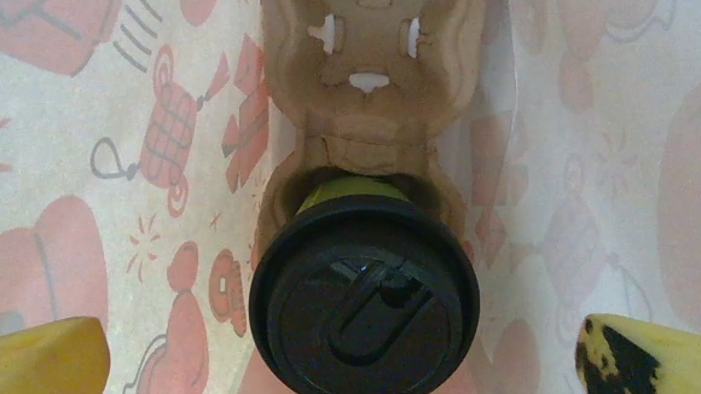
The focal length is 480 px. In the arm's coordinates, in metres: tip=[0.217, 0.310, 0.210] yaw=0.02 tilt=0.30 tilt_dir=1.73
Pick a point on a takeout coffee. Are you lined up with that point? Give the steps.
Takeout coffee: pixel (363, 297)
Going straight down, the gripper lands at: (348, 223)
Error right in the image ≈ 0.005 m
Error up in the image ≈ -0.026 m
Image right, in the arm's axes = (cos(yaw), sin(yaw)) = (cos(0.02), sin(0.02)) = (1.000, 0.020)
Image up, in the arm's axes = (-sin(yaw), cos(yaw)) = (-0.020, 1.000)
Move = error right · image right + error up · image up = 0.005 · (1.000, 0.020) + (-0.026) · (-0.020, 1.000) = (0.006, -0.026) m
New position = tip + move = (0.217, 0.310) + (0.006, -0.026) = (0.223, 0.284) m
Distance to move = √(0.006² + (-0.026)²) = 0.027 m
Lined up (within 0.02 m)? 0.027 ≥ 0.02, so no
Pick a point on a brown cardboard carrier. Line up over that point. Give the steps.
Brown cardboard carrier: pixel (372, 40)
Going straight down, the gripper lands at: (348, 223)
Error right in the image ≈ 0.012 m
Error up in the image ≈ 0.074 m
Image right, in the arm's axes = (cos(yaw), sin(yaw)) = (cos(0.02), sin(0.02)) = (1.000, 0.020)
Image up, in the arm's axes = (-sin(yaw), cos(yaw)) = (-0.020, 1.000)
Move = error right · image right + error up · image up = 0.012 · (1.000, 0.020) + 0.074 · (-0.020, 1.000) = (0.011, 0.074) m
New position = tip + move = (0.217, 0.310) + (0.011, 0.074) = (0.228, 0.384) m
Distance to move = √(0.011² + 0.074²) = 0.075 m
Lined up already (within 0.02 m)? 0.075 ≥ 0.02, so no
